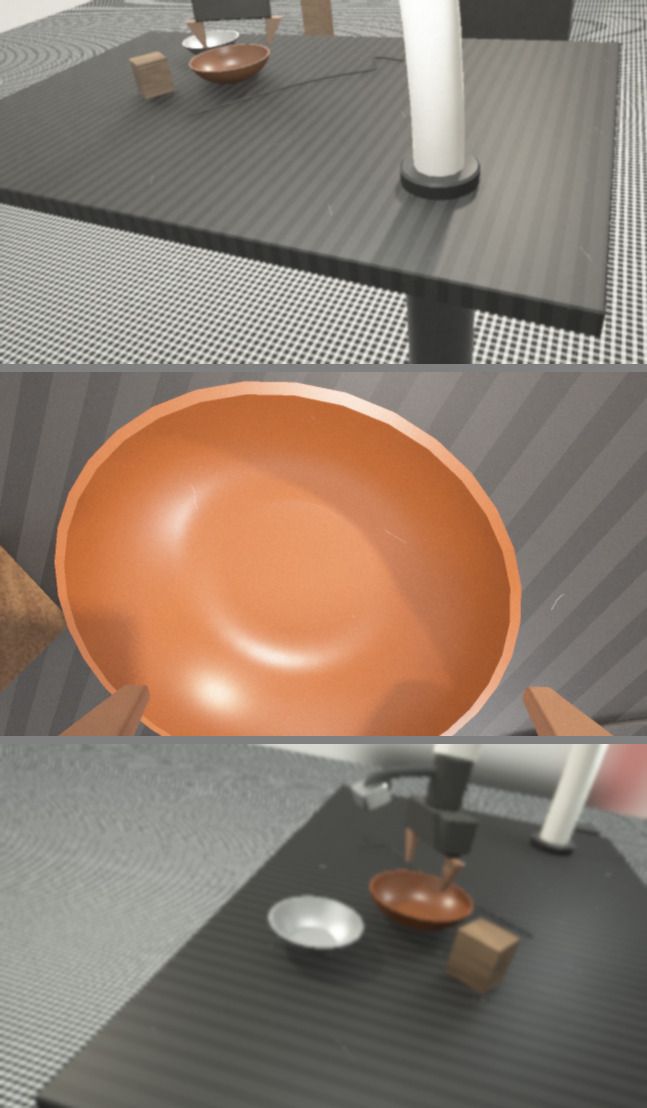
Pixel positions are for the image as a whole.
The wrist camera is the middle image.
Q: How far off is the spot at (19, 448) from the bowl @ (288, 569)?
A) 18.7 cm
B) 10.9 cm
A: B
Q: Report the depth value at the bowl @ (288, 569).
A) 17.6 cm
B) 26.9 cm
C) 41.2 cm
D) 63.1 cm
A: A
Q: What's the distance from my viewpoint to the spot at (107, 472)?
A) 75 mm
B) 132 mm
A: B
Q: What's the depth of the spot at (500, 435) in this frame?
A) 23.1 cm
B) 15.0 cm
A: B
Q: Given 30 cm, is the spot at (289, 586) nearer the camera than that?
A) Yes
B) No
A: A
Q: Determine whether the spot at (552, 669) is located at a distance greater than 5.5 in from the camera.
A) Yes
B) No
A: A
